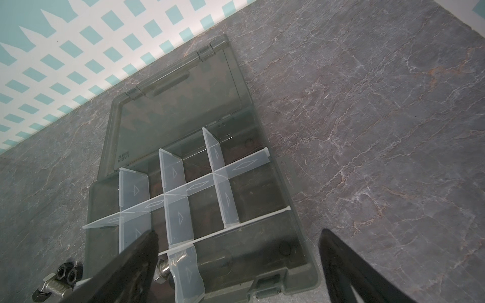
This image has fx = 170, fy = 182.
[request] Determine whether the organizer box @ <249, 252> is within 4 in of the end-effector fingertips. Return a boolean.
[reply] false
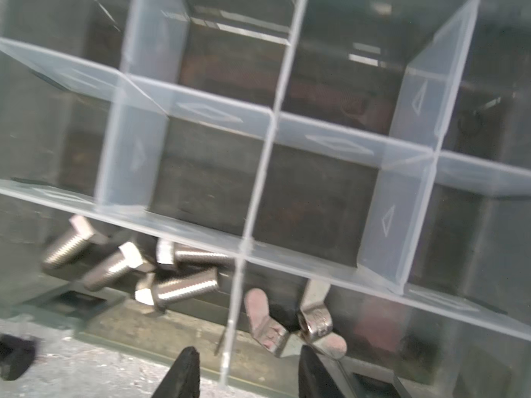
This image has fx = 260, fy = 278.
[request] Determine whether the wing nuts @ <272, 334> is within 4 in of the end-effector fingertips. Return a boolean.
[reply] true
